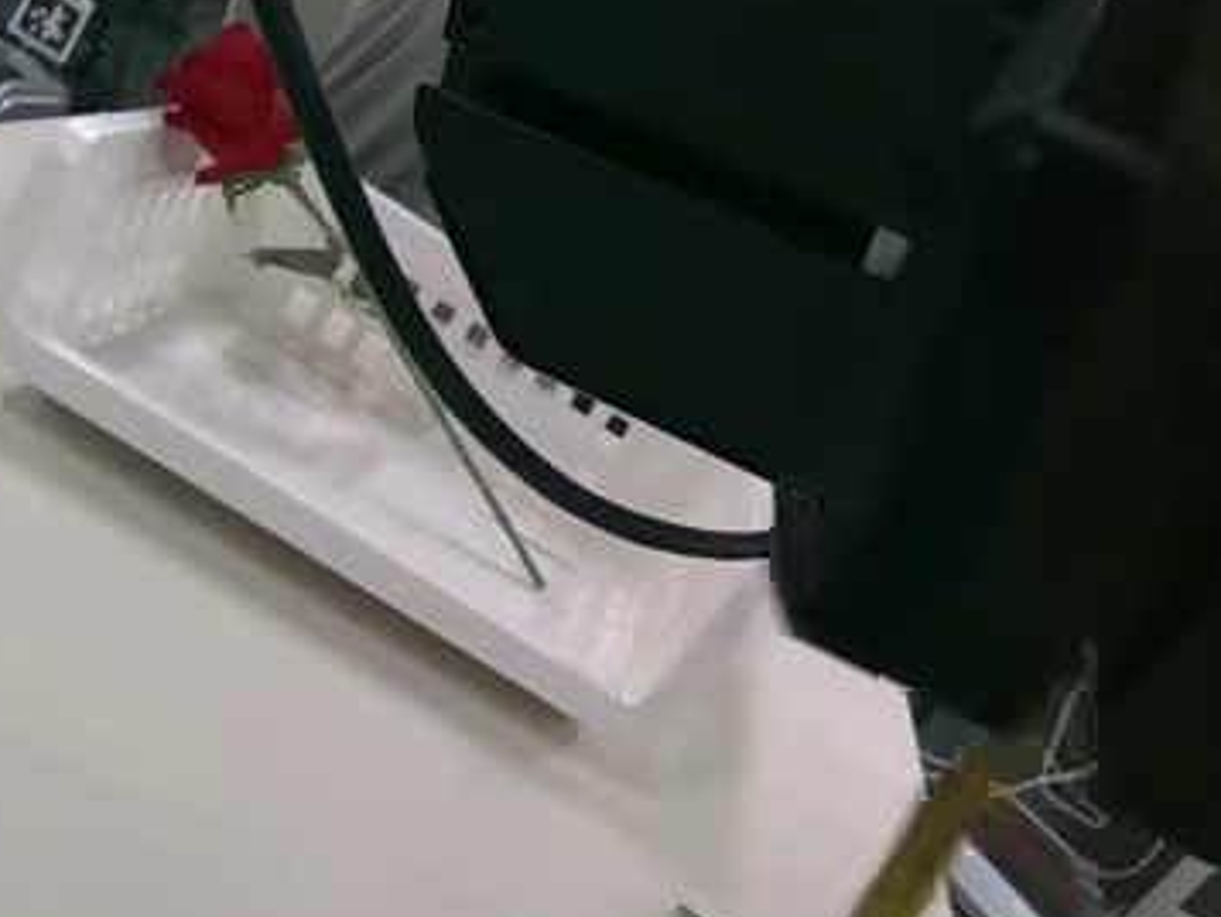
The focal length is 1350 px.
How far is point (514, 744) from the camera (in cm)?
60.9
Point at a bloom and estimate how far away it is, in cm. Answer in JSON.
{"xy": [230, 94], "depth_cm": 61.7}
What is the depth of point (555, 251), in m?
0.117
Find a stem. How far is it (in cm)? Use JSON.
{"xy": [528, 573], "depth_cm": 74.3}
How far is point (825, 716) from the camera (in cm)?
84.4
